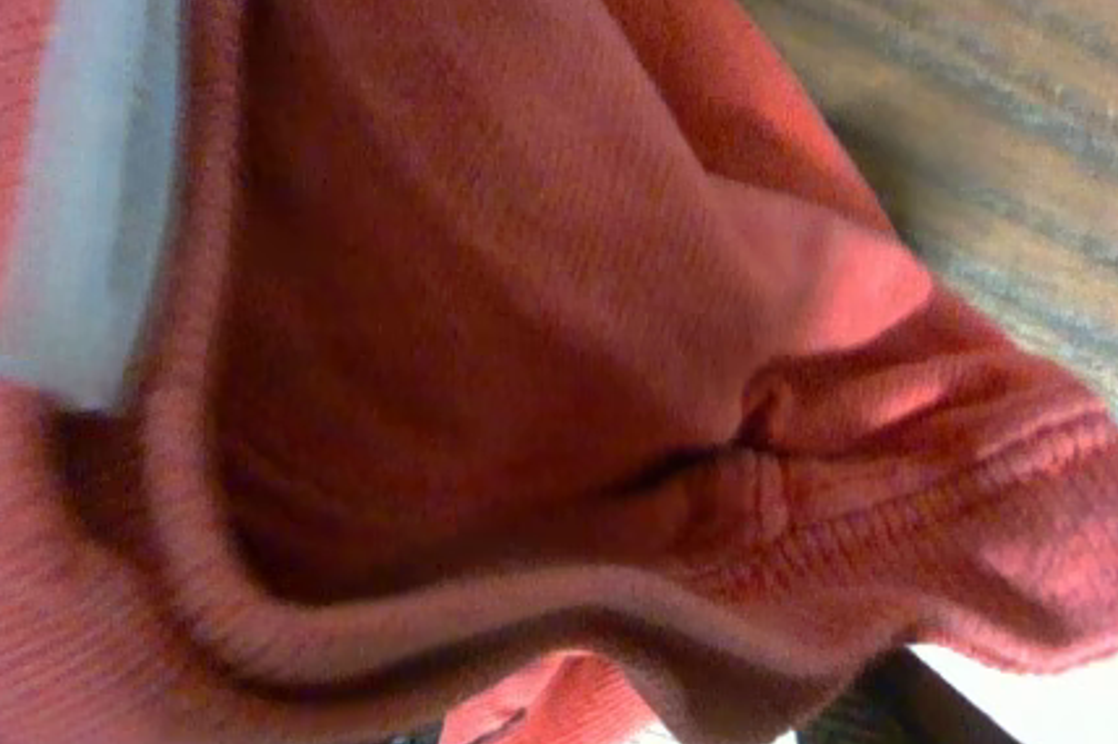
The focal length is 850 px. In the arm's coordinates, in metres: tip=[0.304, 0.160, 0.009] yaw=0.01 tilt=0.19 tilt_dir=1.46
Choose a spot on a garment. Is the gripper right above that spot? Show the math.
Garment: at (581, 450)
Going straight down, the gripper lands at: (615, 632)
Offset right in the image ~ -0.004 m
Offset up in the image ~ 0.019 m
Image right, in the arm's axes = (cos(yaw), sin(yaw)) = (cos(0.01), sin(0.01)) = (1.000, 0.010)
Image up, in the arm's axes = (-sin(yaw), cos(yaw)) = (-0.010, 1.000)
Move = offset right * image right + offset up * image up = -0.004 * (1.000, 0.010) + 0.019 * (-0.010, 1.000) = (-0.004, 0.019) m
New position = tip + move = (0.304, 0.160) + (-0.004, 0.019) = (0.300, 0.179) m
Distance to move = sqrt((-0.004)**2 + 0.019**2) = 0.019 m
Lined up (within 0.02 m)? 0.019 < 0.02, so yes
